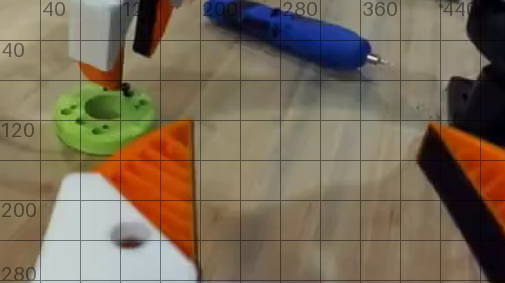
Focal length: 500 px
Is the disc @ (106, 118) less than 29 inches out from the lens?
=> Yes.
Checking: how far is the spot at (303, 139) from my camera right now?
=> About 18.4 inches.
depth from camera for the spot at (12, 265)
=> About 12.3 inches.
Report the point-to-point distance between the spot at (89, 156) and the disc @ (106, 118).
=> About 2.1 inches.
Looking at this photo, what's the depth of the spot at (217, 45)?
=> About 22.9 inches.
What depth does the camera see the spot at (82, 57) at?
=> About 14.8 inches.
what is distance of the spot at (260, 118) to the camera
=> About 18.9 inches.
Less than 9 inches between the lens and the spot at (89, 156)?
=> No.
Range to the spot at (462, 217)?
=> About 7.0 inches.
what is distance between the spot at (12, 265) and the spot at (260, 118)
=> About 10.1 inches.
